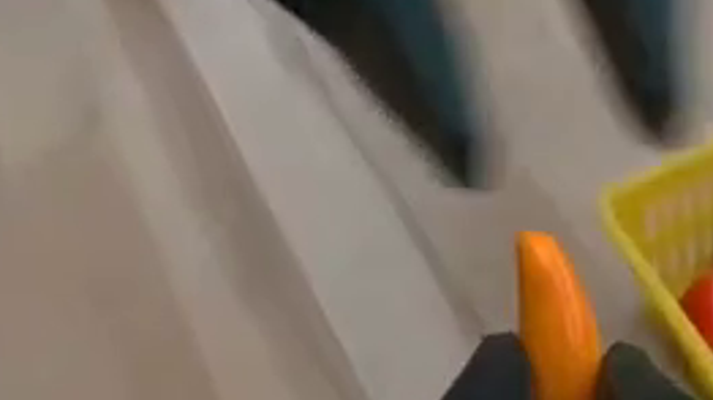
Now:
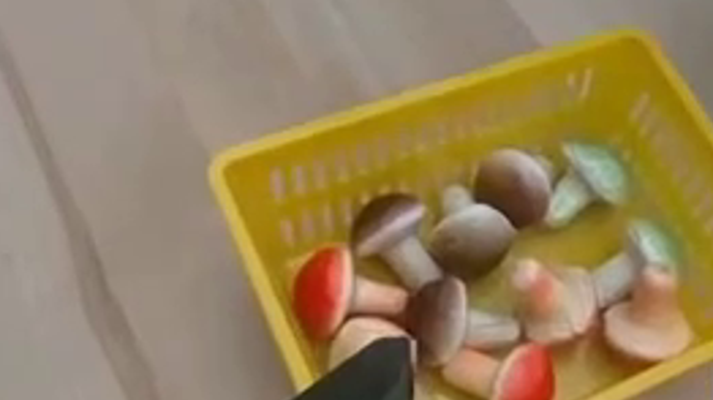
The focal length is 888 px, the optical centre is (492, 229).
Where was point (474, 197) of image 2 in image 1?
out of view
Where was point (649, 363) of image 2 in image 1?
out of view
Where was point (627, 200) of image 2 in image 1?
out of view
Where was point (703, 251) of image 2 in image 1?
out of view
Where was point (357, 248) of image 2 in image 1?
out of view
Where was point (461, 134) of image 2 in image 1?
out of view
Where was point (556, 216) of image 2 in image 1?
out of view
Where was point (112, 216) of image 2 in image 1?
[482, 274]
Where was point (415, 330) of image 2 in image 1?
out of view
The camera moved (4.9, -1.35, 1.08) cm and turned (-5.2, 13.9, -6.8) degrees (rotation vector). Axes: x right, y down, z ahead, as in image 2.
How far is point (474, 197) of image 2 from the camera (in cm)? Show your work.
Same point in image 1: out of view, so can't triangulate
Depth ≈ 30.7 cm
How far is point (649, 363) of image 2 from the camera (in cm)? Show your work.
Same point in image 1: out of view, so can't triangulate
Depth ≈ 29.1 cm
